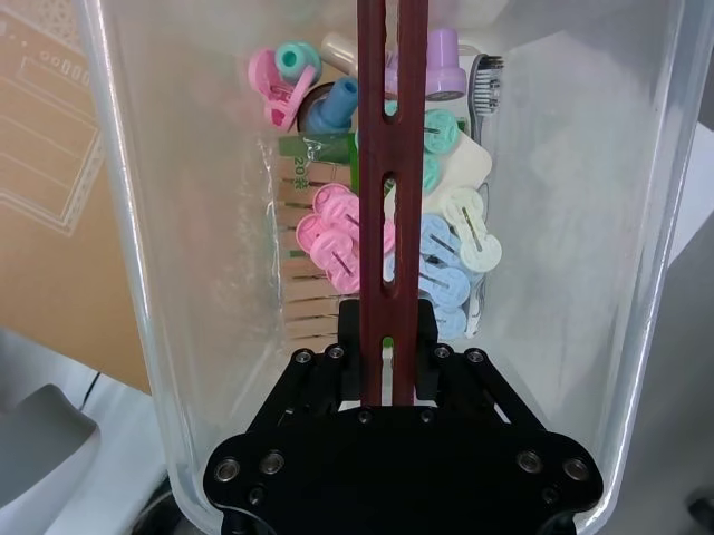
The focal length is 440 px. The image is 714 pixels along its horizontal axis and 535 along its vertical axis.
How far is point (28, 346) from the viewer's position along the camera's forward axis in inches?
24.33

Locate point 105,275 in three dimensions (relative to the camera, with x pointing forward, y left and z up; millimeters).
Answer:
(464, 266, -8)

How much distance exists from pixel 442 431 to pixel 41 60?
486mm

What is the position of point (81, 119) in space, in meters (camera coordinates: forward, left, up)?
(0.419, 0.264, 0.144)

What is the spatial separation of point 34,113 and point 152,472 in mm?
694

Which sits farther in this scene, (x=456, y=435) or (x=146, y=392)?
(x=146, y=392)

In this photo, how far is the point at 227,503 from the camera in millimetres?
101

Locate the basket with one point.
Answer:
(124, 223)

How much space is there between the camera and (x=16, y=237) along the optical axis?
44.9 centimetres

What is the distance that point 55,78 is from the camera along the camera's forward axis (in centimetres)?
40.8

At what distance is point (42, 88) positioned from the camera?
0.410 metres

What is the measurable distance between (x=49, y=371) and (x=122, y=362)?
230 millimetres

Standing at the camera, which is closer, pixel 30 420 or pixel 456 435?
pixel 456 435

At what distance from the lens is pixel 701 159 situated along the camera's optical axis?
40.0cm

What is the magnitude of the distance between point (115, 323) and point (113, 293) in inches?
1.38

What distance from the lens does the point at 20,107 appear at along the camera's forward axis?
414mm

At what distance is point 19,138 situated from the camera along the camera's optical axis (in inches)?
16.57

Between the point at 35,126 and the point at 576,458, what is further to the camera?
the point at 35,126
